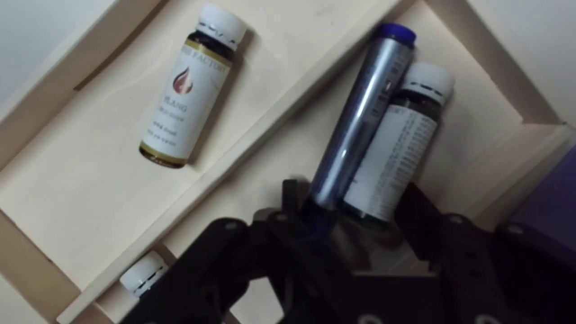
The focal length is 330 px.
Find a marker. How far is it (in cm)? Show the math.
Position in the image: (357, 121)
Edge pixels: (315, 204), (404, 27)
Size in pixels = sqrt((404 - 315)^2 + (204 - 27)^2) = 198 px
Real size: about 9.0 cm
Depth = focal length * real size / size in pixels = 330 * 9.0 / 198 = 15.0 cm
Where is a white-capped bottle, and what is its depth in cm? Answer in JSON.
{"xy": [391, 162], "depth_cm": 15.1}
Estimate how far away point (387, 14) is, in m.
0.16
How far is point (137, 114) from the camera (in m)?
0.18
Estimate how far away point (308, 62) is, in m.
0.17
